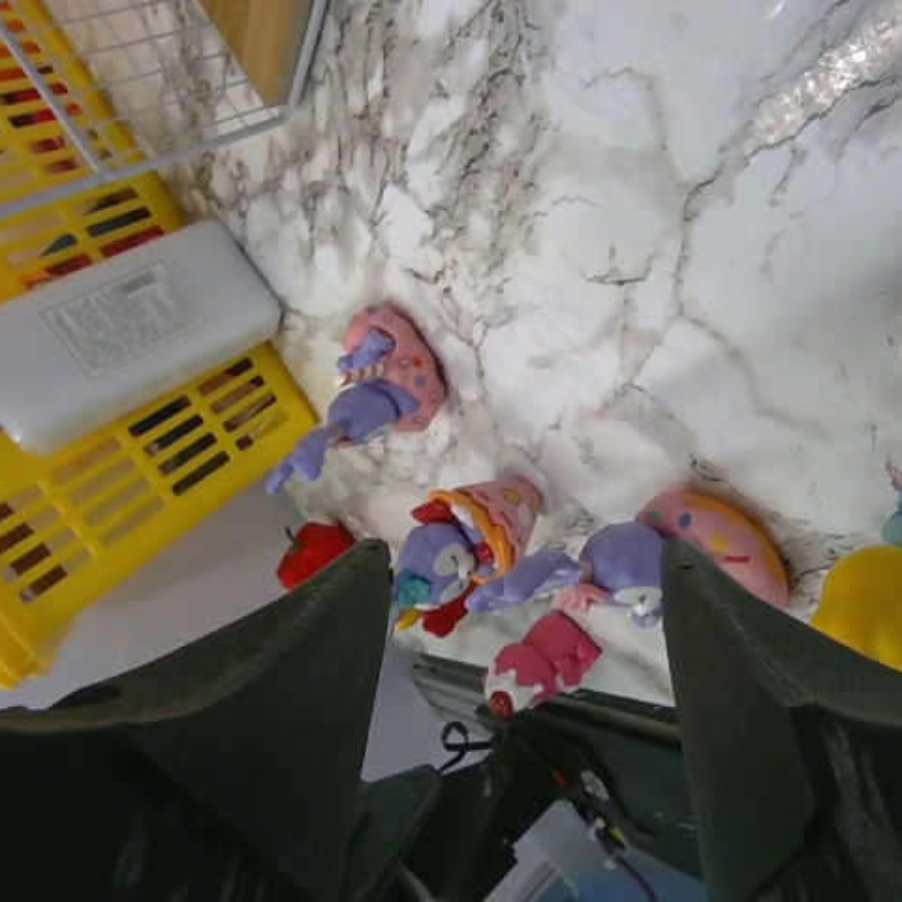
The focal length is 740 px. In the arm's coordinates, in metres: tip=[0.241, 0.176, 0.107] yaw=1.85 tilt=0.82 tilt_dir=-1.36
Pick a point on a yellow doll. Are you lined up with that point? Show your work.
Yellow doll: pixel (897, 592)
Going straight down, the gripper lands at: (792, 345)
Error right in the picture: about 0.056 m
Error up in the picture: about -0.014 m
Picture right, in the arm's axes = (cos(yaw), sin(yaw)) = (cos(1.85), sin(1.85)) = (-0.276, 0.961)
Picture up, in the arm's axes = (-sin(yaw), cos(yaw)) = (-0.961, -0.276)
Move = error right * picture right + error up * picture up = 0.056 * (-0.276, 0.961) + (-0.014) * (-0.961, -0.276) = (-0.002, 0.058) m
Target = tip + move = (0.241, 0.176) + (-0.002, 0.058) = (0.239, 0.234) m
Length of the move = sqrt((-0.002)^2 + 0.058^2) = 0.058 m
Lined up (within 0.02 m)? 0.058 >= 0.02, so no
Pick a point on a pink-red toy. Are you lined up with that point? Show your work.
Pink-red toy: pixel (545, 662)
Going straight down, the gripper lands at: (792, 345)
Error right in the picture: about -0.073 m
Error up in the picture: about -0.239 m
Picture right, in the arm's axes = (cos(yaw), sin(yaw)) = (cos(1.85), sin(1.85)) = (-0.276, 0.961)
Picture up, in the arm's axes = (-sin(yaw), cos(yaw)) = (-0.961, -0.276)
Move = error right * picture right + error up * picture up = -0.073 * (-0.276, 0.961) + (-0.239) * (-0.961, -0.276) = (0.250, -0.004) m
Target = tip + move = (0.241, 0.176) + (0.250, -0.004) = (0.491, 0.172) m
Length of the move = sqrt(0.250^2 + (-0.004)^2) = 0.250 m
Lined up (within 0.02 m)? 0.250 >= 0.02, so no
